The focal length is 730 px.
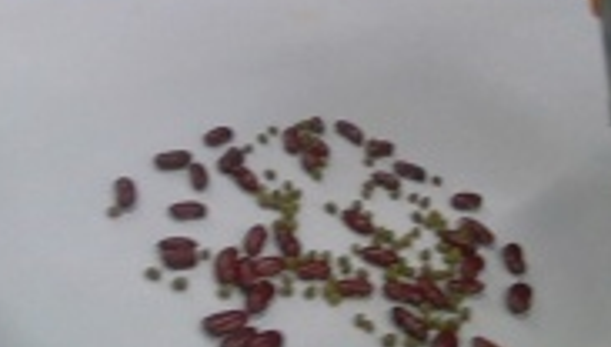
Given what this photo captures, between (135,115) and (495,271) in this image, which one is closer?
(495,271)

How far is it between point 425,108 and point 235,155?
0.403ft

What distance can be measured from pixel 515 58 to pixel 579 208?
149mm

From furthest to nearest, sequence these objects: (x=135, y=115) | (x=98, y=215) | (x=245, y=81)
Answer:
(x=245, y=81)
(x=135, y=115)
(x=98, y=215)

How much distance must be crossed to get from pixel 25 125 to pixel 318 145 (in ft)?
0.448

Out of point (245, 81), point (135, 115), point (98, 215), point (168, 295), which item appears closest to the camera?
point (168, 295)

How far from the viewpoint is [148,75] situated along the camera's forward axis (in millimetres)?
376

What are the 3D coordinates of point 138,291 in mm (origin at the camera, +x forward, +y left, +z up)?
(261, 60, -42)

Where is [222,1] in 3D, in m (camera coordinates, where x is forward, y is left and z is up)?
(0.462, 0.055, 0.112)

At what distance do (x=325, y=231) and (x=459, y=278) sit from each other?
5.5 cm

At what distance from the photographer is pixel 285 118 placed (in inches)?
14.40

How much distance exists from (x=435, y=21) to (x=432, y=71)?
0.076 meters

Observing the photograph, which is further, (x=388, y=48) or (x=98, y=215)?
(x=388, y=48)

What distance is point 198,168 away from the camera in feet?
1.041

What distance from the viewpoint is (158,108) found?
1.155 feet

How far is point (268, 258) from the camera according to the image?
282 mm

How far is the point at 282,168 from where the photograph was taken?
1.096 feet

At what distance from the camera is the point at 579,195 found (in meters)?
0.362

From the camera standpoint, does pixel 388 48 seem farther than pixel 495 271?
Yes

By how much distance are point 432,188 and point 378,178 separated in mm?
26

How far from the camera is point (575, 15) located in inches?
21.73

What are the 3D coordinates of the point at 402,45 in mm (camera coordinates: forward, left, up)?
(458, -60, 81)

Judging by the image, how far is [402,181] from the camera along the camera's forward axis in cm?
34.4
